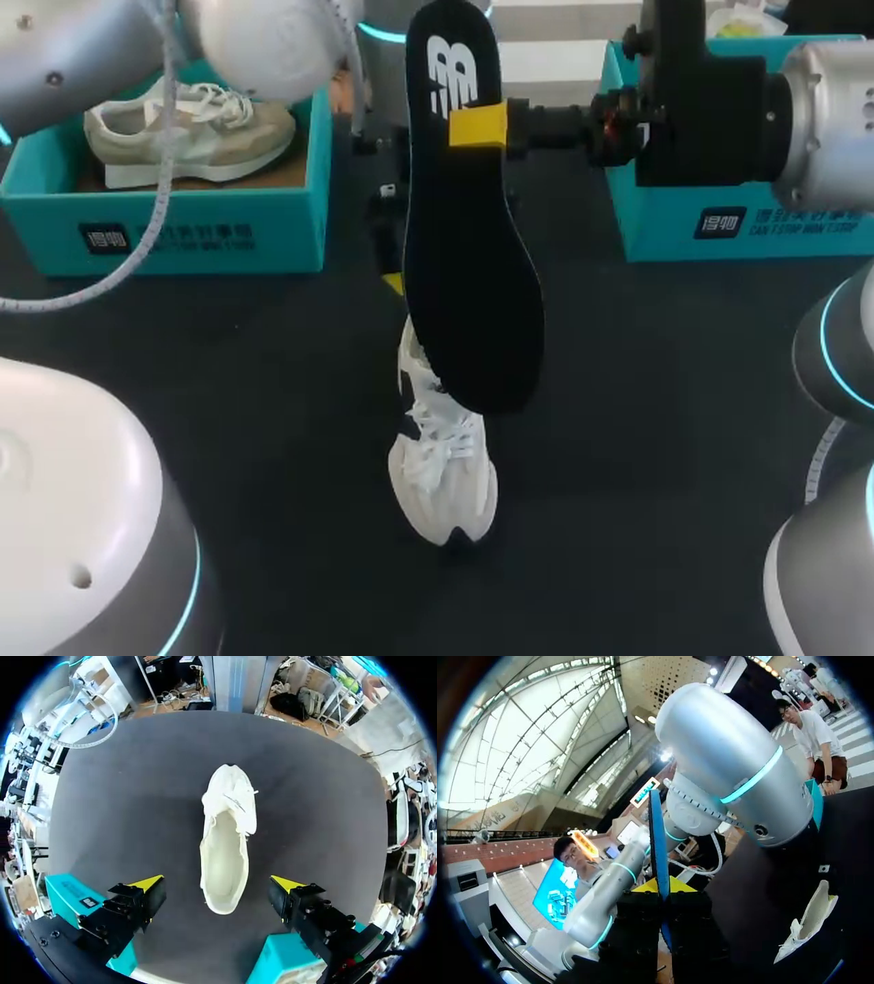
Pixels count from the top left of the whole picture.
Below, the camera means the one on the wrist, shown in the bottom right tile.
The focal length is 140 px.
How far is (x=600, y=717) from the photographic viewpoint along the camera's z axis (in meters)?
3.88

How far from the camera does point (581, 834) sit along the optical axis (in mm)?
5016

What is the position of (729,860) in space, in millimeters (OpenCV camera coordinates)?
(431, 239, 873)

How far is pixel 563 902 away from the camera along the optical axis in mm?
1068

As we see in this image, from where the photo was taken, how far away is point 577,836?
4.88 m

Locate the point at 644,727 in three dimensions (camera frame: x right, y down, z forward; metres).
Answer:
(-0.964, -4.621, 5.712)

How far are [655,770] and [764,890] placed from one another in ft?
24.74

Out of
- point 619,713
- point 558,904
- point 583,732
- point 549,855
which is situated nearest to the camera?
point 558,904

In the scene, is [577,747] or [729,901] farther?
[577,747]

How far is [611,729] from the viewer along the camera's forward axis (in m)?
4.89

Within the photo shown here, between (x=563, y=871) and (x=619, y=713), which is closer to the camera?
(x=563, y=871)

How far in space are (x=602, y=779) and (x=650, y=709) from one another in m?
4.19

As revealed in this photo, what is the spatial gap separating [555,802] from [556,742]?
2432mm

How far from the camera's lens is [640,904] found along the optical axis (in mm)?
73

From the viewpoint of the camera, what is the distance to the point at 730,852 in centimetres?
223.3

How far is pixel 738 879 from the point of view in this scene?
26.03 inches

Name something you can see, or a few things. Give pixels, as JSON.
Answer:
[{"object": "insole", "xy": [657, 854]}]

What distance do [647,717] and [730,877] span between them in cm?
698.8
